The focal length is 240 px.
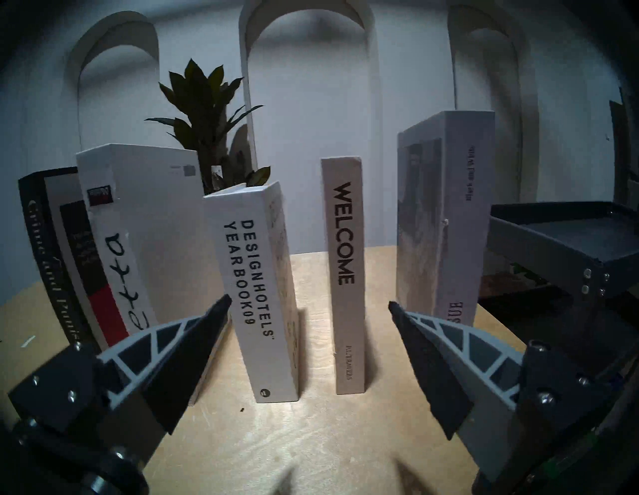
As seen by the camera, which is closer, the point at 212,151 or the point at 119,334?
the point at 119,334

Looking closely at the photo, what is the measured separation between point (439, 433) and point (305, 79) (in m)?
1.779

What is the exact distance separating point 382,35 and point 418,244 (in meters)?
1.604

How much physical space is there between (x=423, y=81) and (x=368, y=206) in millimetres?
858

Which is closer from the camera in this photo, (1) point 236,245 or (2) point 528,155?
(1) point 236,245

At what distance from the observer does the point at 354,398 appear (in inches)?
9.66

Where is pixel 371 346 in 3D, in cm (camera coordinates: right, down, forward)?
(7.9, 13.5, 31.6)

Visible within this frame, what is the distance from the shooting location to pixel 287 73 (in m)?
1.443

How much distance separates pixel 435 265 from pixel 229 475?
10.03 inches

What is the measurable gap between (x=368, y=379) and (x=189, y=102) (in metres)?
1.262

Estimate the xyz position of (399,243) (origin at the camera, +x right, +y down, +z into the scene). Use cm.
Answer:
(12.8, -0.4, 35.0)

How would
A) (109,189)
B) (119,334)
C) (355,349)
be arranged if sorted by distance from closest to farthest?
(109,189), (355,349), (119,334)

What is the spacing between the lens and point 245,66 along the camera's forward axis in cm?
137.2

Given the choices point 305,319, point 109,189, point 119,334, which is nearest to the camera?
point 109,189

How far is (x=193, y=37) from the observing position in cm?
116.3

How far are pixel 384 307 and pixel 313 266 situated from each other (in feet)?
0.748

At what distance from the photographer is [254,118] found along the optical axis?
1516mm

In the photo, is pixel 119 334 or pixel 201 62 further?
pixel 201 62

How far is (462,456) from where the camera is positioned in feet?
0.546

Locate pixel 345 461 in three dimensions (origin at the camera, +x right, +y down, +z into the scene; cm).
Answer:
(2.8, 18.5, 18.1)

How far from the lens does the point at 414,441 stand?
19.0 cm

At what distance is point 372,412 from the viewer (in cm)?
22.6

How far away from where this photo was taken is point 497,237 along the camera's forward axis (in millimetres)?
393
